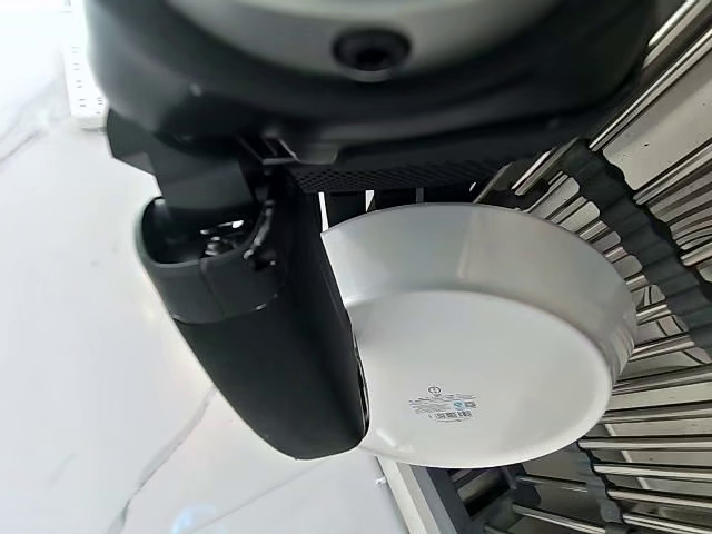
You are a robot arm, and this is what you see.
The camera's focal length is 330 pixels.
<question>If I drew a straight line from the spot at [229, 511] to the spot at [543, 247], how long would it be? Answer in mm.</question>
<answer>384 millimetres.</answer>
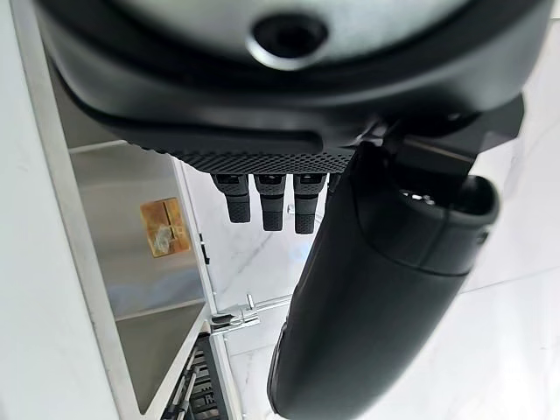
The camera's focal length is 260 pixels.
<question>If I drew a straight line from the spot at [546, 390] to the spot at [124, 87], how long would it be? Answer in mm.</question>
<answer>1139 millimetres.</answer>
